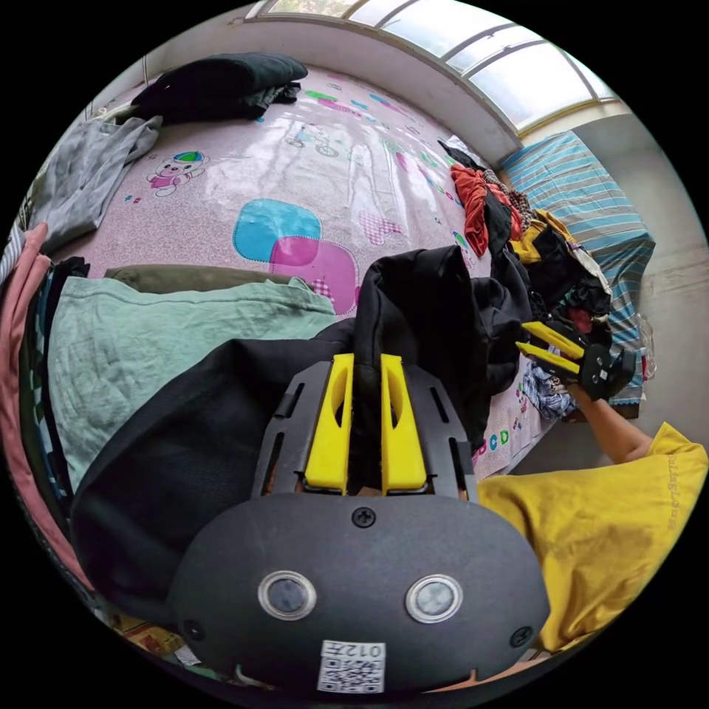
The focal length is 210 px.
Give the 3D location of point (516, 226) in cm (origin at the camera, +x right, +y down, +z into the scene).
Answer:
(81.8, -68.4, 73.8)

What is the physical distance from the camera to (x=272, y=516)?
4.5 centimetres

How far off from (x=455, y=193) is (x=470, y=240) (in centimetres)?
26.2

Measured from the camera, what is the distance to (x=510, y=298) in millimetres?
554

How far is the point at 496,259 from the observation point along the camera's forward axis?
60.3 centimetres

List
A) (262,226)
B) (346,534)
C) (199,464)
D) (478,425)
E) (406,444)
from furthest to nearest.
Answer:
1. (478,425)
2. (262,226)
3. (199,464)
4. (406,444)
5. (346,534)

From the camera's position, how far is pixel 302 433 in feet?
0.25

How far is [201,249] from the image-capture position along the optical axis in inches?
8.67

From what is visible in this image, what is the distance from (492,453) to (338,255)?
0.60 m

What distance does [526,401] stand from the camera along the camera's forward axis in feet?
2.04

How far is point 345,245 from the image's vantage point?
0.33 m

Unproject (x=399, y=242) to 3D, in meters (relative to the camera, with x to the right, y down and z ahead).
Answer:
(0.088, -0.246, 0.390)

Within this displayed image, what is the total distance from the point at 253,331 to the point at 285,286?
6.3 cm

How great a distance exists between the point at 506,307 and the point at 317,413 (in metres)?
0.67

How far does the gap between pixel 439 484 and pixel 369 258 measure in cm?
36.5

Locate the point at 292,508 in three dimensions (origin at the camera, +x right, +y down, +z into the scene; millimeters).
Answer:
(-18, 41, 48)

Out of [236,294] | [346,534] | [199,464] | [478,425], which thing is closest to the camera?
[346,534]

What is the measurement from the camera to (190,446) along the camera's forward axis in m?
0.12

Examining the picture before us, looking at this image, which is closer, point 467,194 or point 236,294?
point 236,294

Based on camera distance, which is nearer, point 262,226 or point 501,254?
point 262,226

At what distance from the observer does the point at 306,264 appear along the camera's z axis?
292 millimetres

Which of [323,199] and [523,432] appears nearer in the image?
[323,199]

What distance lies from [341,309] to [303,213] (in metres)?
0.19
